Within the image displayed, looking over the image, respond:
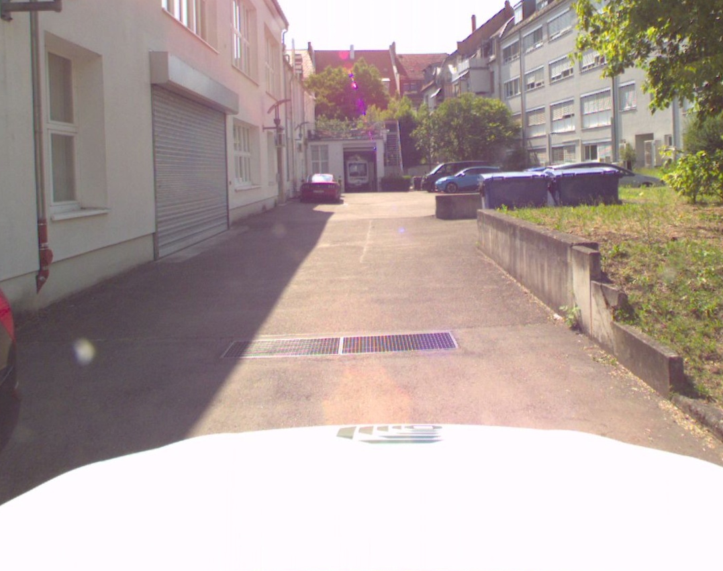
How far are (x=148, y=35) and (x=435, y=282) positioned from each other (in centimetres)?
699

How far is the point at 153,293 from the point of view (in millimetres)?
8933

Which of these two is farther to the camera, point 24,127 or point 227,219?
point 227,219

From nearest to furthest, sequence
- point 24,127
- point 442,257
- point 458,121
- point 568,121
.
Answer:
1. point 24,127
2. point 442,257
3. point 568,121
4. point 458,121

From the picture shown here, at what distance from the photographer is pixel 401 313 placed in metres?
7.29

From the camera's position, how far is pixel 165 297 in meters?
8.71

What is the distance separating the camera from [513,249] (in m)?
8.70

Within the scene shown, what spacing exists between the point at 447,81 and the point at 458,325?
71.8m

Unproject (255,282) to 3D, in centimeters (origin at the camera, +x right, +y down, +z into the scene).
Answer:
(-153, -8, 961)

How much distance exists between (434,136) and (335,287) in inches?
1814

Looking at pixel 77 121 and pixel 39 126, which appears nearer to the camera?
pixel 39 126

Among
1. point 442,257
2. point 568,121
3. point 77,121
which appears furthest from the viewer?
point 568,121

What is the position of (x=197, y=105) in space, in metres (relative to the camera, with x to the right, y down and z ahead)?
(-3.82, -4.14, 14.79)

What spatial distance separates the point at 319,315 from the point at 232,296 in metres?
1.84

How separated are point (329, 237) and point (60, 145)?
7.12 m

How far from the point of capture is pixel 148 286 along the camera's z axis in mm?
9475

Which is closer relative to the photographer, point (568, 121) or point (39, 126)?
point (39, 126)

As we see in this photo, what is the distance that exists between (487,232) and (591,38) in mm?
3420

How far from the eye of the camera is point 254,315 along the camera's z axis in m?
7.45

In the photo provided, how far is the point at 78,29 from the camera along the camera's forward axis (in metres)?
8.57

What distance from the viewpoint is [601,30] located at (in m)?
8.24

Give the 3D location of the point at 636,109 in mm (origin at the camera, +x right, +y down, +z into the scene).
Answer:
(15392, -9729, 34996)

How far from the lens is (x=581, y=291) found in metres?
5.92
